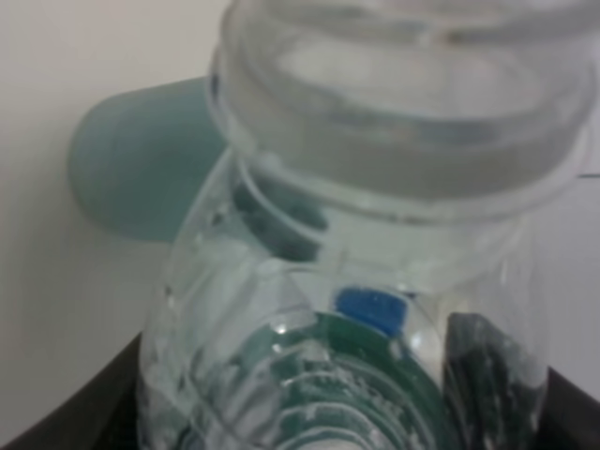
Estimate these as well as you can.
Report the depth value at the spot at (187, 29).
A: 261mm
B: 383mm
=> A
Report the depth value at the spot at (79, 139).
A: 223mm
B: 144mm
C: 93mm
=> A
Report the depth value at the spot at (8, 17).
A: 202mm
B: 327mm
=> A
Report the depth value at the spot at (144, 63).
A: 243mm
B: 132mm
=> A
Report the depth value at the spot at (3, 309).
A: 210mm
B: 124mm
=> A
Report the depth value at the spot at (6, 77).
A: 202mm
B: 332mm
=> A
